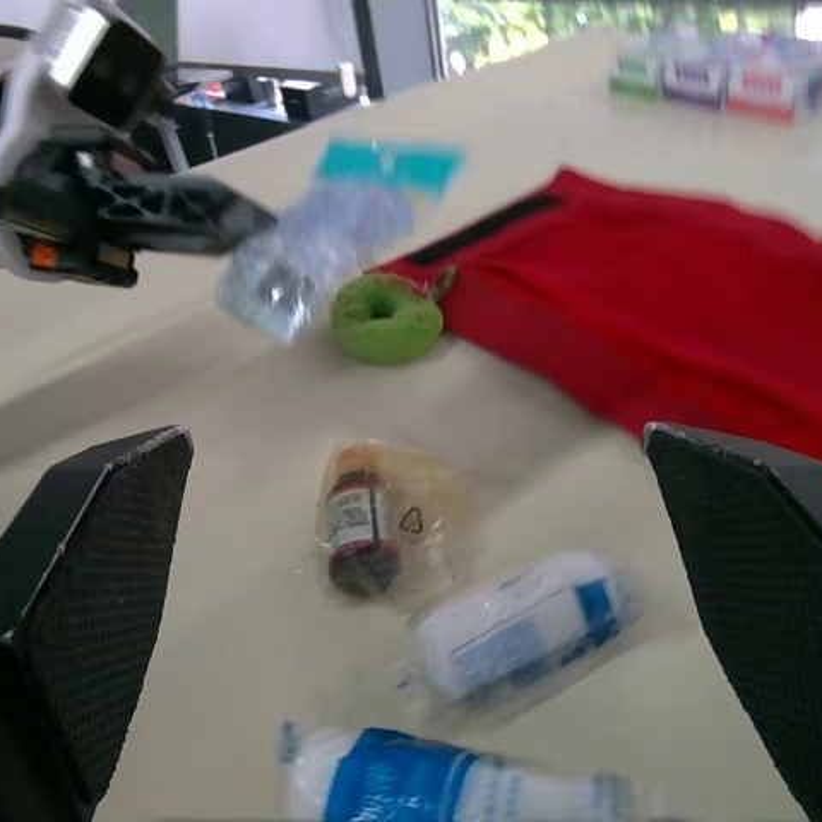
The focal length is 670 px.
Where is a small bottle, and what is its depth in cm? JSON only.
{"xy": [363, 548], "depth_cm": 24.2}
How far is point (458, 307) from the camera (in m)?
0.37
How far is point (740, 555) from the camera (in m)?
0.08
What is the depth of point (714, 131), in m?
0.51
